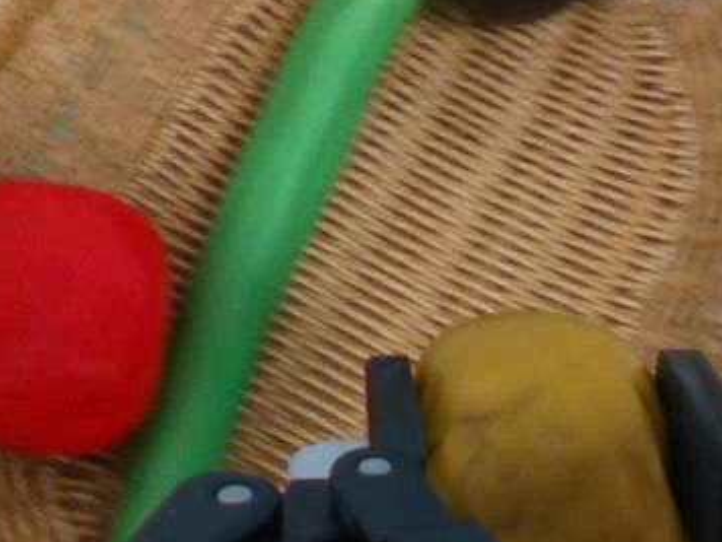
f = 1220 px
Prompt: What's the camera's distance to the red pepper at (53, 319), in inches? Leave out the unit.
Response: 12.7

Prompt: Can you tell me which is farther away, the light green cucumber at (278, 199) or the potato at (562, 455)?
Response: light green cucumber

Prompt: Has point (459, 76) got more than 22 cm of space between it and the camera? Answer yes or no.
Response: yes

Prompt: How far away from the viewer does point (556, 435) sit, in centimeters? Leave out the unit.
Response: 17.5

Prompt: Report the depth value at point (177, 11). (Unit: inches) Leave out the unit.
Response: 16.0

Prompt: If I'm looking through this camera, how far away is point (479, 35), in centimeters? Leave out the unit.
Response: 42.8

